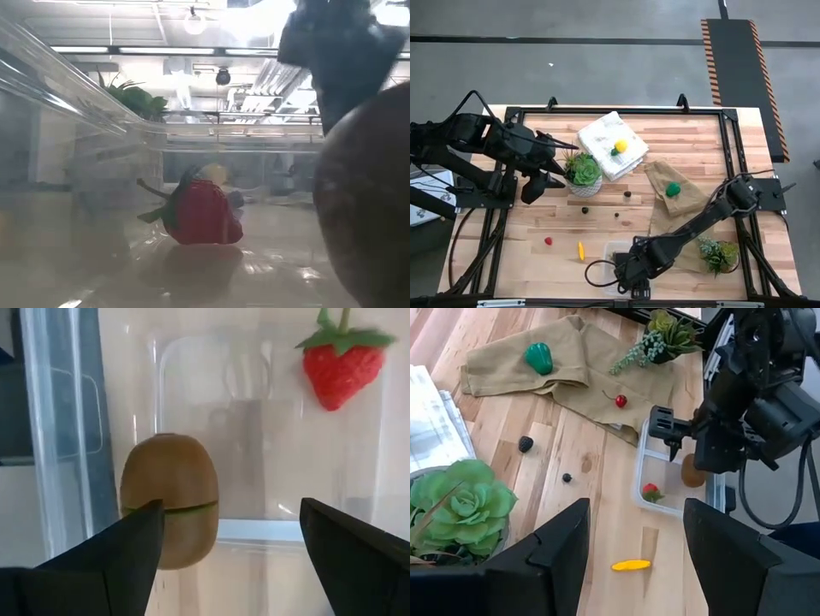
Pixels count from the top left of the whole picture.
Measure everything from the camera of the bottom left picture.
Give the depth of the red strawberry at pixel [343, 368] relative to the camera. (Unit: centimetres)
Measured from the camera, the red strawberry at pixel [343, 368] is 11.4 cm away.
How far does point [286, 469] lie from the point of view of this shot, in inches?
Point [286, 469] is at a depth of 6.1 in.
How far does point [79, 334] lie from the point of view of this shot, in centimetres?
Point [79, 334] appears at a camera distance of 11.7 cm.
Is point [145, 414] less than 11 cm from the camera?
No.
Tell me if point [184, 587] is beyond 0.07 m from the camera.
Yes.
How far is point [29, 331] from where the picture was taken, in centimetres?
Point [29, 331] is at a depth of 9.9 cm.
